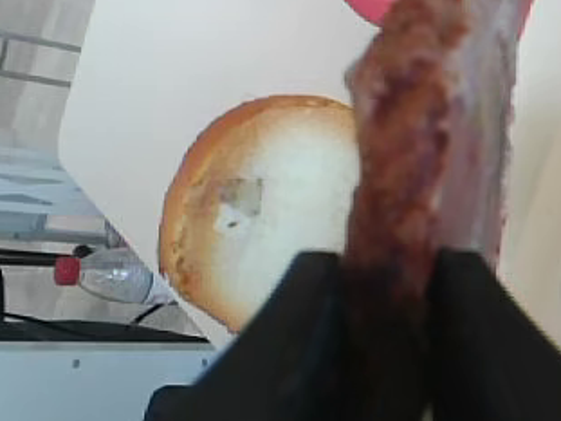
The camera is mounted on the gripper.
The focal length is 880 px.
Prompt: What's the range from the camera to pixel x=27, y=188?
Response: 136.5 cm

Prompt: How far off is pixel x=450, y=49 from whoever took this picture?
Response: 11.1 cm

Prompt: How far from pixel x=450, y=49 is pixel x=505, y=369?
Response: 4.4 cm

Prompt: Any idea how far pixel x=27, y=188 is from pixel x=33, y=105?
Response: 258.9 cm

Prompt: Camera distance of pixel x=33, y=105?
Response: 383.6 cm

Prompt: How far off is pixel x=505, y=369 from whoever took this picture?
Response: 8.6 cm

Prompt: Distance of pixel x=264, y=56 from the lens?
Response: 48.9 cm

